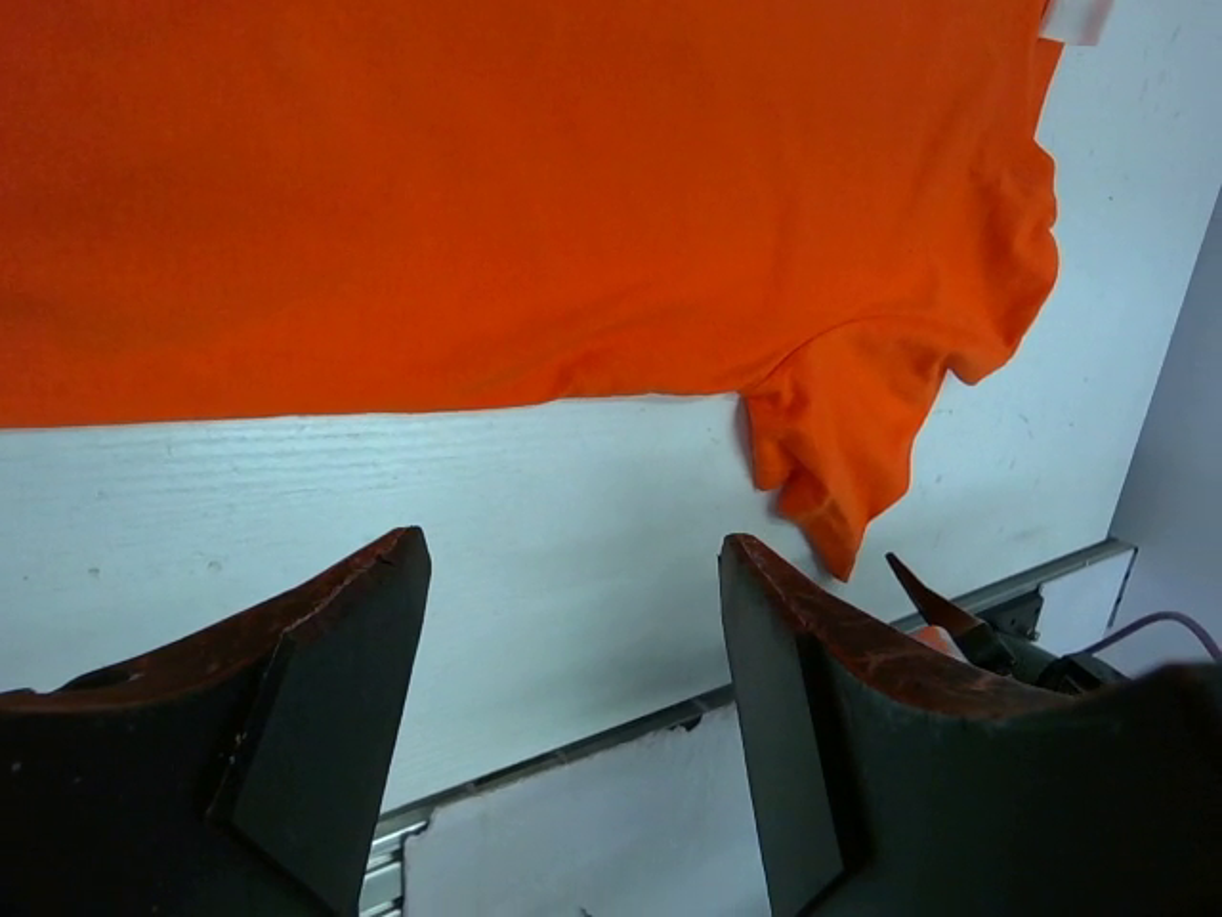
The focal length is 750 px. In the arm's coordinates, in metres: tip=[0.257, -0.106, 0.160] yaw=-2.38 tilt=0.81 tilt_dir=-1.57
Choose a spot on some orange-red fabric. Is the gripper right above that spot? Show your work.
Orange-red fabric: at (277, 205)
Spot straight below the gripper: (342, 403)
Error right in the picture ~ -0.015 m
Error up in the picture ~ 0.065 m
Picture right, in the arm's axes = (cos(yaw), sin(yaw)) = (cos(-2.38), sin(-2.38)) = (-0.724, -0.690)
Picture up, in the arm's axes = (-sin(yaw), cos(yaw)) = (0.690, -0.724)
Move = error right * picture right + error up * picture up = -0.015 * (-0.724, -0.690) + 0.065 * (0.690, -0.724) = (0.056, -0.037) m
Goal = tip + move = (0.257, -0.106) + (0.056, -0.037) = (0.313, -0.143) m
Distance to move = sqrt(0.056**2 + (-0.037)**2) = 0.067 m
Lined up (within 0.02 m)? 0.067 >= 0.02, so no
